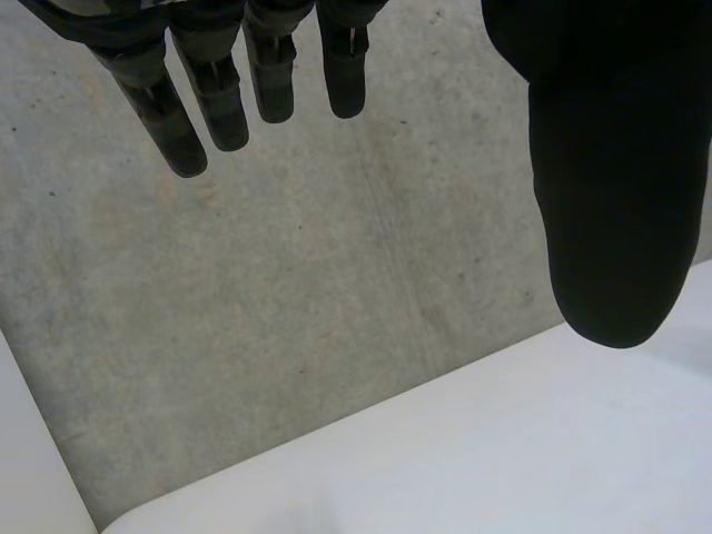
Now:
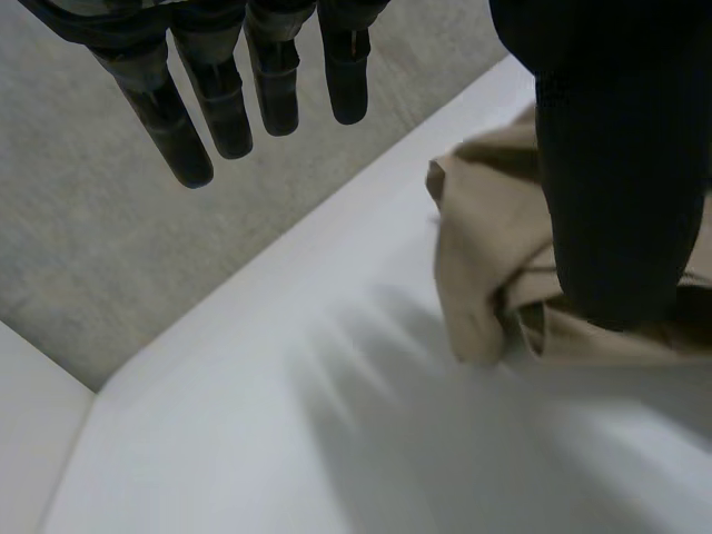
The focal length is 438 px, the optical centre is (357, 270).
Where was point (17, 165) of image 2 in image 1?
[125, 333]
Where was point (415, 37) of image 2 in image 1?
[453, 310]
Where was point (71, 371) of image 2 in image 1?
[87, 502]
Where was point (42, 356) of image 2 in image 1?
[72, 484]
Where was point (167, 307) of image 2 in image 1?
[186, 470]
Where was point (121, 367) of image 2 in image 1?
[128, 513]
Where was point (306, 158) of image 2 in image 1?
[339, 380]
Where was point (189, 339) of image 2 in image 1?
[194, 513]
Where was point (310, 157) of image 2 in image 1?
[343, 380]
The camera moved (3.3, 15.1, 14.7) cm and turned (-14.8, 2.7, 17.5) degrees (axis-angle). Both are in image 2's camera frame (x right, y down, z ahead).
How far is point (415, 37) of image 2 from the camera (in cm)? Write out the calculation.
In image 1: (453, 310)
Lens distortion: small
Corrected for the turn = (453, 310) rotated by (14.8, -2.7, -17.5) degrees = (424, 170)
Parallax in y = 170 - 37 = 133 px
Pixels from centre = 170 - 270 = -100 px
Depth = (focal length * move down - pixels from centre * move ahead) / parallax = (438 * 15.1 - (-100) * 14.7) / 133 = (6613.8 - (-1470)) / 133 = 8083.8 / 133 = 60.8 cm
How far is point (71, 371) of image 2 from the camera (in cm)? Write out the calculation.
In image 1: (87, 502)
Lens distortion: small
Corrected for the turn = (87, 502) rotated by (14.8, -2.7, -17.5) degrees = (151, 442)
Parallax in x = 151 - 71 = 80 px
Pixels from centre = 151 - 357 = -206 px
Depth = (focal length * move right - pixels from centre * move ahead) / parallax = (438 * 3.3 - (-206) * 14.7) / 80 = (1445.4 - (-3028.2)) / 80 = 4473.6 / 80 = 55.9 cm
